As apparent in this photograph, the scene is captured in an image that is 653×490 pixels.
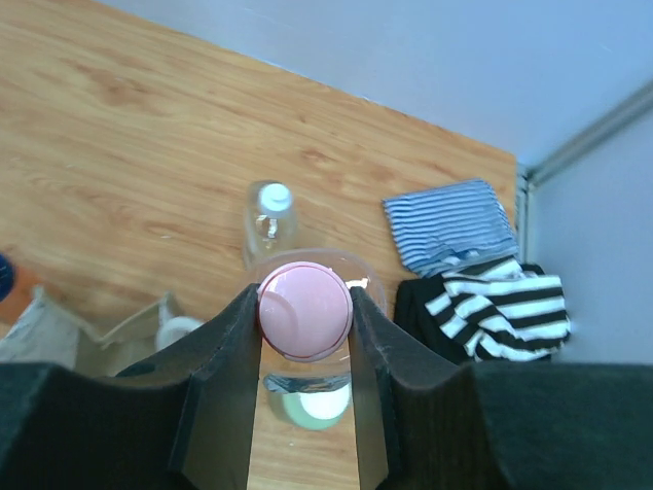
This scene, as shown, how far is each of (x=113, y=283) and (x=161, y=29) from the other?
0.433 metres

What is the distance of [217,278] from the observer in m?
0.531

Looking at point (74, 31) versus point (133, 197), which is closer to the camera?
point (133, 197)

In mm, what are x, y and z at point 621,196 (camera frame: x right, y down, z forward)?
(422, -70, 568)

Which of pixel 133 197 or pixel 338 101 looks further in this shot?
pixel 338 101

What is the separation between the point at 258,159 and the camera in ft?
2.002

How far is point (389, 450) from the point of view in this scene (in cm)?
6.2

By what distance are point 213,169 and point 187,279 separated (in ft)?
0.556

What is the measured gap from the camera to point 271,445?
47.6cm

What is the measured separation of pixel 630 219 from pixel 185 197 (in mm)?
615

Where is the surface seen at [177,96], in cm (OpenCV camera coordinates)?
(-23.1, -23.0, 61.4)

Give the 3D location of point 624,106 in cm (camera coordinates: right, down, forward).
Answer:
(44.2, -20.5, 58.7)

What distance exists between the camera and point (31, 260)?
483 millimetres

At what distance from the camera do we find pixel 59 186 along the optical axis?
52.2 cm

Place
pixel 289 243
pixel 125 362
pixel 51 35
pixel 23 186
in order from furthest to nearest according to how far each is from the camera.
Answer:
pixel 51 35 > pixel 23 186 > pixel 125 362 > pixel 289 243

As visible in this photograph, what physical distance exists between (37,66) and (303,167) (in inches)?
16.31

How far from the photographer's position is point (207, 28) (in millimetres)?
642

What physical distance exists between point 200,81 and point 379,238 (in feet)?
1.243

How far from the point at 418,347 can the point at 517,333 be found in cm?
54.2

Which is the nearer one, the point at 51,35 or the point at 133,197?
the point at 133,197

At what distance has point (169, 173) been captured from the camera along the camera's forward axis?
567 millimetres

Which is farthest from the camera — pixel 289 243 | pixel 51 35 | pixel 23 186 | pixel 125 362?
pixel 51 35

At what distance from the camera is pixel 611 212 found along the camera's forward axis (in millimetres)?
579
